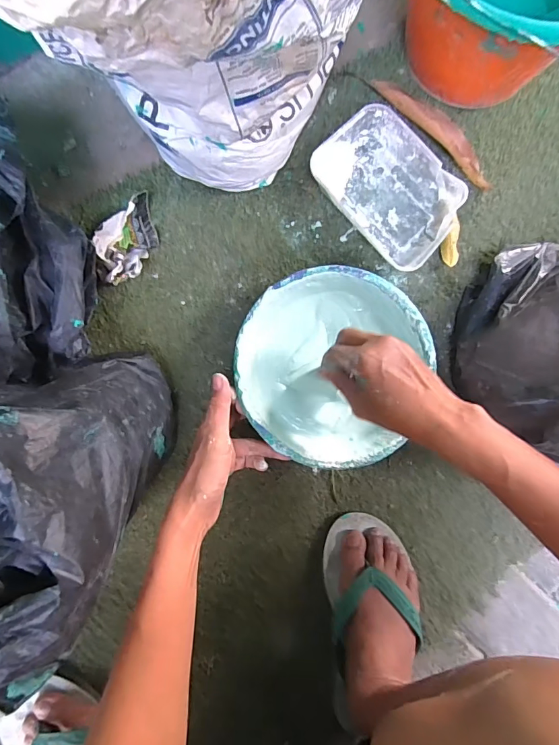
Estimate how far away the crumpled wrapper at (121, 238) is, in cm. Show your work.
Edge pixels: (145, 191), (105, 284)
Physical size ≈ 10.9 cm
Size in pixels = √((145 − 105)² + (284 − 191)²) = 101 px
Focal length ≈ 430 px
Depth = focal length × physical size / size in pixels = 430 × 10.9 / 101 = 46.4 cm
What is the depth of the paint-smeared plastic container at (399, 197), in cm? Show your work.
Edge pixels: (333, 133), (442, 243)
Physical size ≈ 17.6 cm
Size in pixels = √((442 − 333)² + (243 − 133)²) = 155 px
Depth = focal length × physical size / size in pixels = 430 × 17.6 / 155 = 48.8 cm
